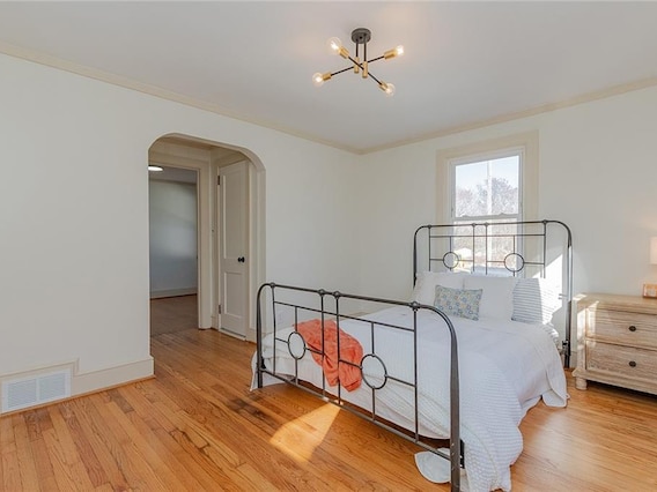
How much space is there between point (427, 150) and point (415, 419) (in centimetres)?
322

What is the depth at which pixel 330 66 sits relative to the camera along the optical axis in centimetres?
262

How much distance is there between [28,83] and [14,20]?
17.5 inches

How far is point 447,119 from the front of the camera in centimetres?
374

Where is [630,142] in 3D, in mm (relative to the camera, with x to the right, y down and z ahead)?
(2491, -856, 3035)

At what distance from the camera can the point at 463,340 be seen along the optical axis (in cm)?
242

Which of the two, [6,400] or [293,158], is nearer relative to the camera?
[6,400]

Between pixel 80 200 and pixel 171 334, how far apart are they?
2305mm

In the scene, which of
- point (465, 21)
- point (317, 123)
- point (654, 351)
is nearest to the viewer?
point (465, 21)

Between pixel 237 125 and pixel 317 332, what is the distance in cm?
228

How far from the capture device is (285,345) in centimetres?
261

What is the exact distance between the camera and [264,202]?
384cm

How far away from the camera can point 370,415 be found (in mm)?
2191

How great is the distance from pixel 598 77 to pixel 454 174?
1.49 meters

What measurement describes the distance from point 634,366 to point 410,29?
2.85 meters

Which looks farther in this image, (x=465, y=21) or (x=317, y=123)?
(x=317, y=123)

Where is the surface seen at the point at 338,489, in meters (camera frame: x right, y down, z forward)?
(0.04, 1.15, 1.67)

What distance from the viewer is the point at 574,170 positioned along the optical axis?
3.30 metres

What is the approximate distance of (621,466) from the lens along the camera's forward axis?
6.26 ft

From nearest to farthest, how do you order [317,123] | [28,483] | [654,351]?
[28,483], [654,351], [317,123]

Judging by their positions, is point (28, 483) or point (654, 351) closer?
point (28, 483)

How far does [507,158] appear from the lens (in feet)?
12.2

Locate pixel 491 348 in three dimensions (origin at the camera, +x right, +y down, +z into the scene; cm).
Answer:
(103, 65, 230)
